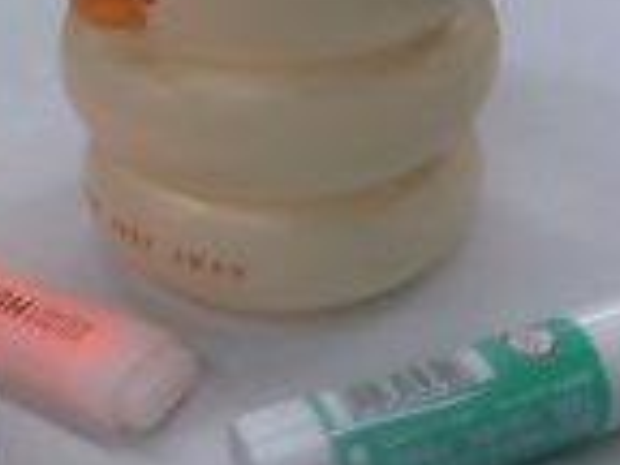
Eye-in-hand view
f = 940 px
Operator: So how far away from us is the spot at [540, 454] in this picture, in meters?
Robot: Approx. 0.179 meters
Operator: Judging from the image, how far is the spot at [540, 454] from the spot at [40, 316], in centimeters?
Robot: Approx. 10.9 centimeters
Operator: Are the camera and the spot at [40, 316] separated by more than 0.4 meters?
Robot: No
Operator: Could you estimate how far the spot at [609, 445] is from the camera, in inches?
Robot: Approx. 7.5 inches
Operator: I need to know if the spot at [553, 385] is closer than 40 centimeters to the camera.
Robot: Yes
